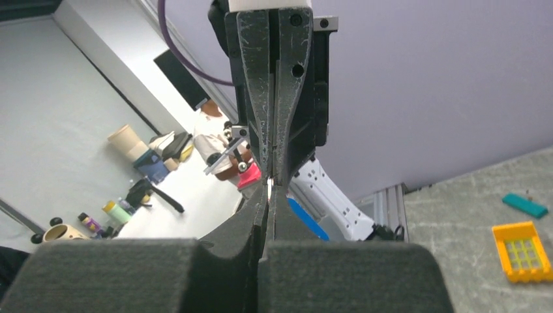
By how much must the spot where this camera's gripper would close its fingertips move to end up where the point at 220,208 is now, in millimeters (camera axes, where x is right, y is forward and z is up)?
(-673, 2970, -567)

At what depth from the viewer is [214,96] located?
2.632 ft

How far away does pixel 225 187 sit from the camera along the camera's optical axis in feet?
10.903

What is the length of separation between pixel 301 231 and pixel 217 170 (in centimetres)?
156.8

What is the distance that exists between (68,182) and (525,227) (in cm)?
284.5

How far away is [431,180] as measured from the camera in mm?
820

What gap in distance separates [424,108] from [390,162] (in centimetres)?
18.5

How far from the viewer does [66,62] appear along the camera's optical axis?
273.8 centimetres

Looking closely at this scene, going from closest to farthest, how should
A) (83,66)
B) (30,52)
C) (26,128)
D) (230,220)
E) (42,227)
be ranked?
(230,220), (42,227), (26,128), (30,52), (83,66)

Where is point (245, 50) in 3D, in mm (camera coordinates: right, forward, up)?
(-24, 185, 69)

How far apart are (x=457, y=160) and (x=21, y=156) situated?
284.5 centimetres

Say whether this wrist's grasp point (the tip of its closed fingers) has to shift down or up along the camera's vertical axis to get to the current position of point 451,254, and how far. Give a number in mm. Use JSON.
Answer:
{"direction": "down", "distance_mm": 194}

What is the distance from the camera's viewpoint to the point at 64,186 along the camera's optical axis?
228.1cm

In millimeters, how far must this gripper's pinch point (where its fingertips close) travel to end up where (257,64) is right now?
86

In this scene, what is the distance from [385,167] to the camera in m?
0.838

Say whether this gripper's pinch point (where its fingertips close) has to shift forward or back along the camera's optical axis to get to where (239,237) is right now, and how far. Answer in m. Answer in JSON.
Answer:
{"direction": "back", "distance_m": 0.070}

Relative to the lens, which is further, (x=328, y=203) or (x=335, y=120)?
(x=335, y=120)

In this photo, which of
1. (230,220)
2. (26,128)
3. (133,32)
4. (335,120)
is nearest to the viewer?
(230,220)

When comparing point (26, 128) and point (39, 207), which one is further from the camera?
point (26, 128)

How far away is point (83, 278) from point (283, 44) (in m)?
0.175

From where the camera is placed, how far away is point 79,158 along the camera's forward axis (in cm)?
245.0

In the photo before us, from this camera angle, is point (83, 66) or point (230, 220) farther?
point (83, 66)

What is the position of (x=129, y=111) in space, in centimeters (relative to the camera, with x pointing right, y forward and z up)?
(-164.4, 303.7, 46.8)

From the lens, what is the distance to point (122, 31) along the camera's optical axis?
3.064 m

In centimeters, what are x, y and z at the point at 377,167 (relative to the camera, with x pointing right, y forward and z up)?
(28.6, 84.5, -3.6)

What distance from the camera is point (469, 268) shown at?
558mm

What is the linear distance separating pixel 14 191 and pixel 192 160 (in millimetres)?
1455
